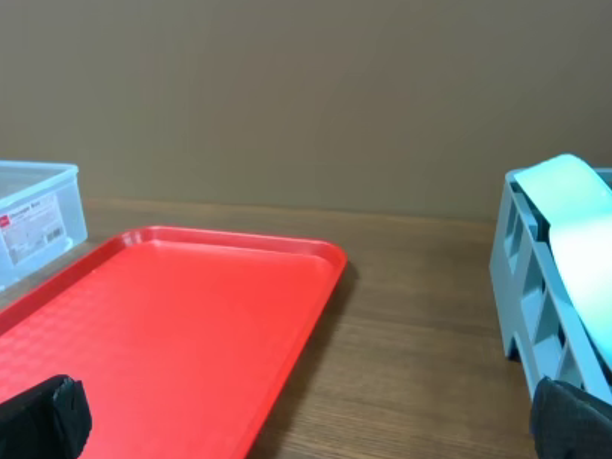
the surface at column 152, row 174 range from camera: 73 cm
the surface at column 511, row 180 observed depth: 43 cm
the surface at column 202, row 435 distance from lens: 33 cm
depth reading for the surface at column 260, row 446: 32 cm
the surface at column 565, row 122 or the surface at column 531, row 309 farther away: the surface at column 565, row 122
